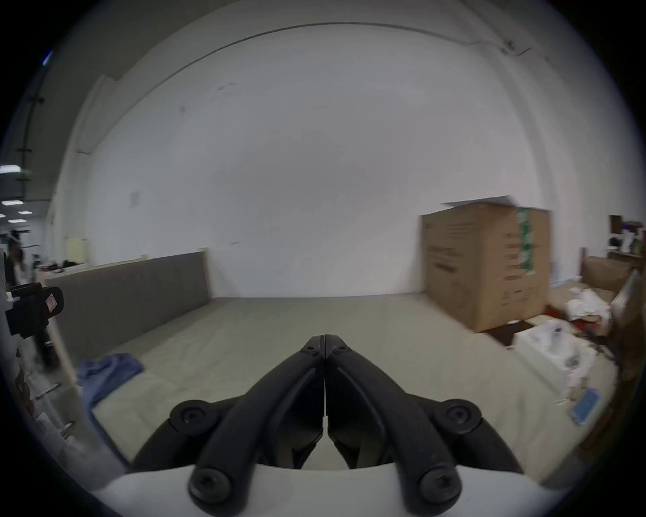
### How much distance separates the camera from the point at (277, 202)? Reply in plain English.
I'd estimate 118.1 centimetres.

### Please compute the straight-line distance between the point at (376, 203) and the point at (469, 198). Reply in plain English.
It comes to 69.9 centimetres.

### Which one is closer to the lens, the point at (300, 325) or the point at (469, 198), in this image? Reply in plain English.
Should be the point at (300, 325).

### What depth does the camera see the point at (376, 203) at? Reply in plain English.
The depth is 112.2 centimetres.

### Let me know the depth of the point at (241, 117). Reply in plain English.
Around 113.1 centimetres.

### From the camera, how far is the point at (200, 289)? Reply in plain English.
Approximately 114.7 centimetres.

